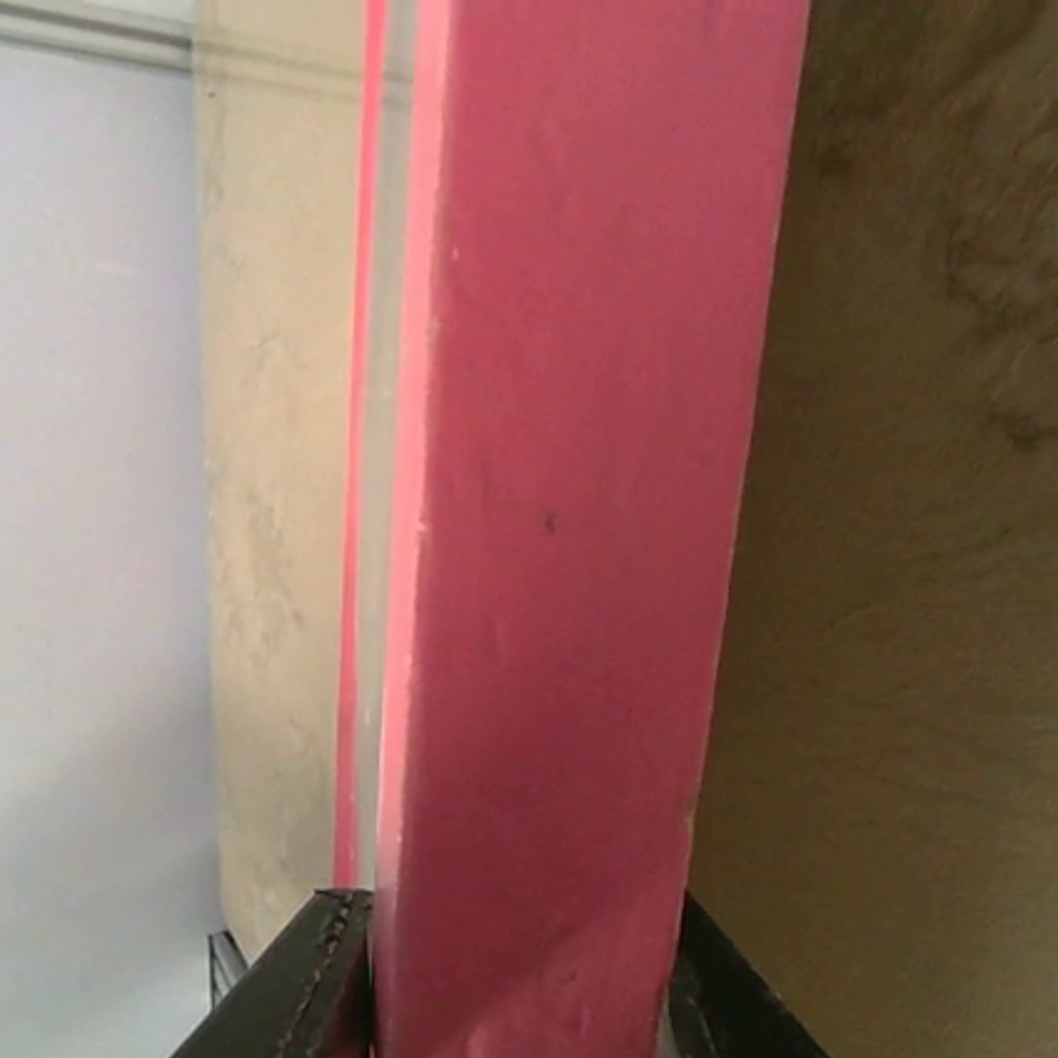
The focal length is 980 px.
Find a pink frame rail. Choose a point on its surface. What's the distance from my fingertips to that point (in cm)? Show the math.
Where the fingertips would meet: pixel (501, 933), depth ≈ 9.6 cm
Pink frame rail: pixel (570, 500), depth ≈ 6.9 cm
Forward = object depth - fingertip depth = 6.9 - 9.6 = -2.7 cm
Right of the fingertips ≈ 0.5 cm
Down from the fingertips ≈ -4.0 cm
Straight-line distance = sqrt(forward^2 + right^2 + down^2) = sqrt((-2.7)^2 + 0.5^2 + (-4.0)^2) = 4.9 cm
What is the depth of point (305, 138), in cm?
47.0
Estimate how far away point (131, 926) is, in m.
0.803
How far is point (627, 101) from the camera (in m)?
0.064
